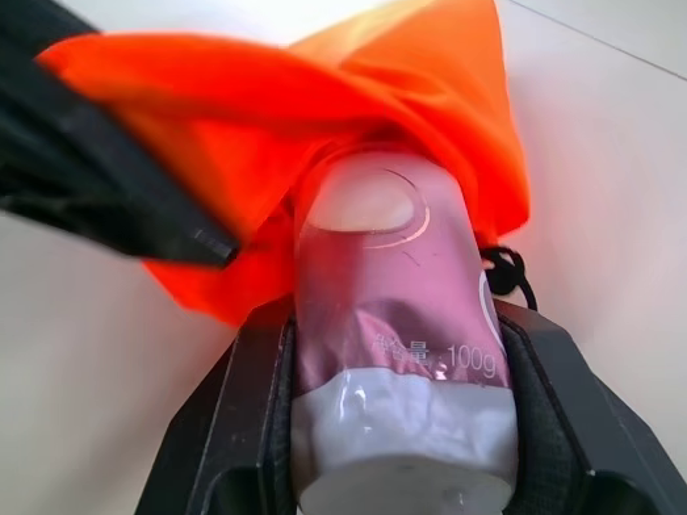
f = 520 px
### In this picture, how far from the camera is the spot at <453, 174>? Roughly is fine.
10 centimeters

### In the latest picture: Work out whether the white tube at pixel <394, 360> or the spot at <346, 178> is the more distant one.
the spot at <346, 178>

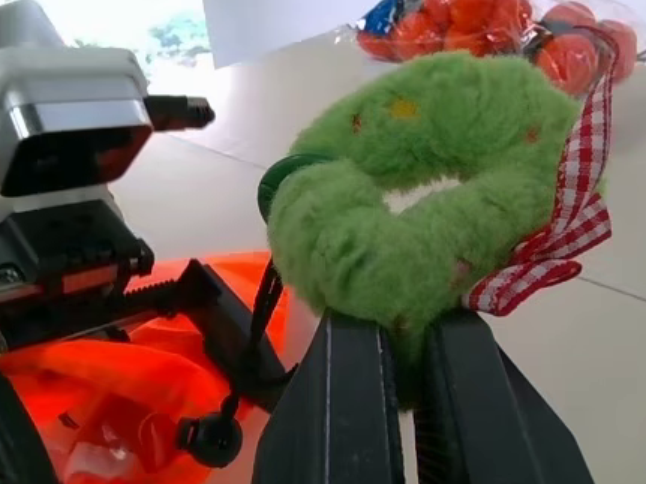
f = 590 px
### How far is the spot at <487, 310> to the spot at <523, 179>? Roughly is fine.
2 centimeters

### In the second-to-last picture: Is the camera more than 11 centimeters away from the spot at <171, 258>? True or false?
false

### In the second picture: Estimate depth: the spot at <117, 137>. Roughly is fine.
18 centimeters

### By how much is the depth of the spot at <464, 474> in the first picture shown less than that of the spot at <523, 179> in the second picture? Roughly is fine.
3 centimeters

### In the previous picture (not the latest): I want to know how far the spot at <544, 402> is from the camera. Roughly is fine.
6 centimeters

